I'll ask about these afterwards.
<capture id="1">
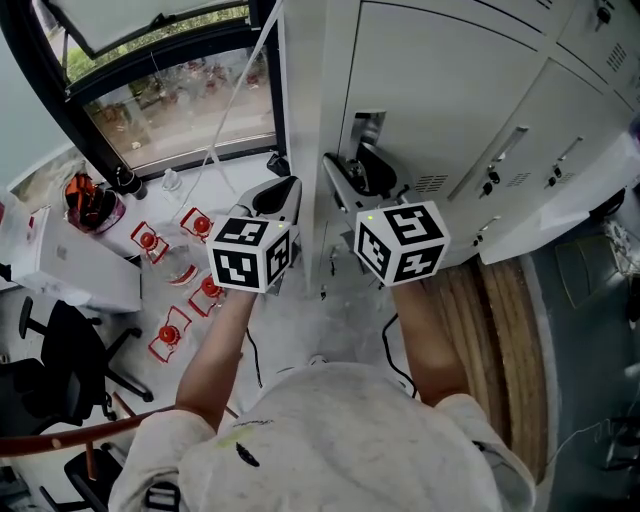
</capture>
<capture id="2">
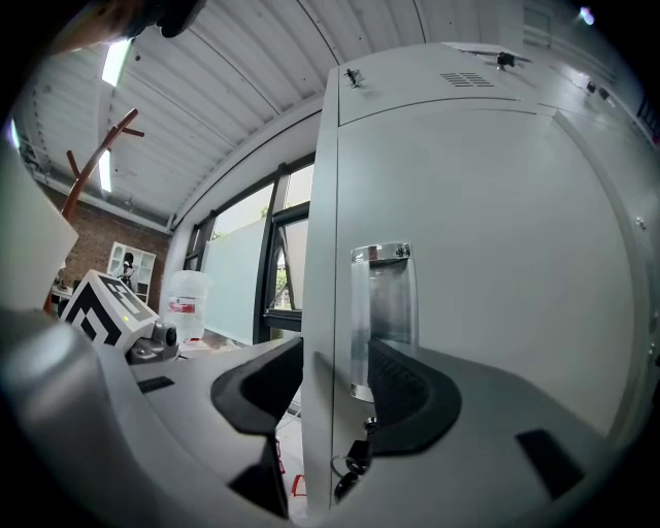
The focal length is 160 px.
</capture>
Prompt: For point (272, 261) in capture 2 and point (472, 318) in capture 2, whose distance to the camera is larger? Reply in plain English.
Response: Point (272, 261) in capture 2.

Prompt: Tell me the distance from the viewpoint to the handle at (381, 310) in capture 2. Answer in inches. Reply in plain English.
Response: It's roughly 4.1 inches from the lens.

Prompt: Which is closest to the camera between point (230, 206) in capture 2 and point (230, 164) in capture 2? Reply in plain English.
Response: Point (230, 164) in capture 2 is in front.

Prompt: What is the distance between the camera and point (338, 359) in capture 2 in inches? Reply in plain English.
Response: Its depth is about 3.9 inches.

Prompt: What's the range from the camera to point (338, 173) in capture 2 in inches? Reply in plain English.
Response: Looks like 5.6 inches.

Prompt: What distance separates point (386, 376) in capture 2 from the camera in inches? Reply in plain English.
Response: 2.8 inches or so.

